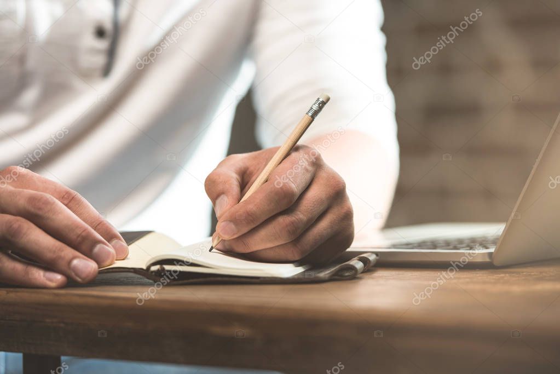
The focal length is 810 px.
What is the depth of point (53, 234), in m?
0.718
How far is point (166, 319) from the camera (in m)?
0.602
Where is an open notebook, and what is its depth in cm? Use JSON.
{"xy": [220, 265], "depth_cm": 68.8}
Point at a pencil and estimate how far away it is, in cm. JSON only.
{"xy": [284, 149], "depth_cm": 78.6}
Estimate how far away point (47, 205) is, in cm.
72.3
